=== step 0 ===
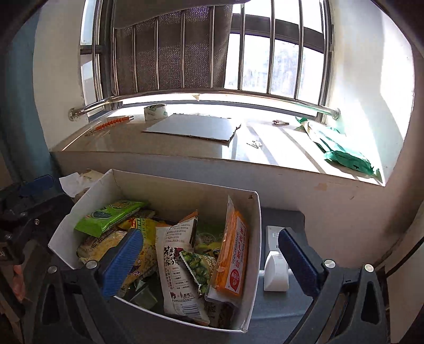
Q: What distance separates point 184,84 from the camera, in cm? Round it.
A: 64 cm.
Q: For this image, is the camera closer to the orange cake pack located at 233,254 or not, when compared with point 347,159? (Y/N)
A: Y.
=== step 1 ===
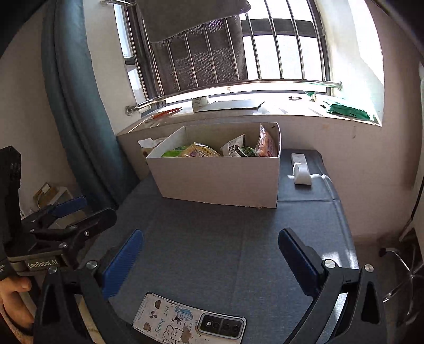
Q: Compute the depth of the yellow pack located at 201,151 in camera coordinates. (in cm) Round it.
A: 38 cm.
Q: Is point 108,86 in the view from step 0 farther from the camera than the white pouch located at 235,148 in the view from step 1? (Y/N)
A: Y.
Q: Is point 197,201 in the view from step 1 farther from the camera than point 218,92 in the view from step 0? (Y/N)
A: N.
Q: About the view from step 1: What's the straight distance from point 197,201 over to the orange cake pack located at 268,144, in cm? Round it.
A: 21 cm.
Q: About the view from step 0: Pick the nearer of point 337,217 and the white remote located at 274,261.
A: The white remote located at 274,261.
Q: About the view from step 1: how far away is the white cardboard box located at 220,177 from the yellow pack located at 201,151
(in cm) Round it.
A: 10 cm.
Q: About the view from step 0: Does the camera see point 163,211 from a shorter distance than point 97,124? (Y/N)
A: Y.
